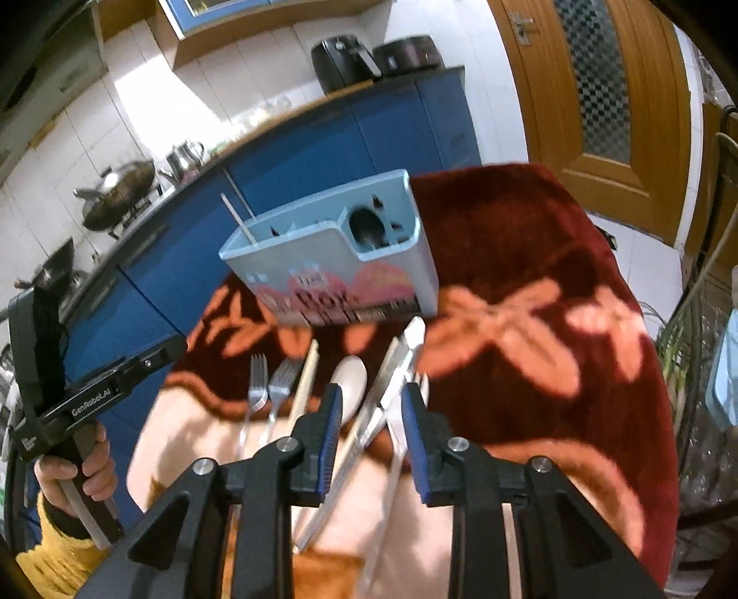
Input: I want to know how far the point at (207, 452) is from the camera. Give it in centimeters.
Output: 23.1 centimeters
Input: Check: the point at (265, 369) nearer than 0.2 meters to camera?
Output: no
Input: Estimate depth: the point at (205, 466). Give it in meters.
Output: 0.063 meters
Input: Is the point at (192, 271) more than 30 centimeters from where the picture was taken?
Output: yes
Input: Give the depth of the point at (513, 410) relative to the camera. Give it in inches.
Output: 6.5 inches
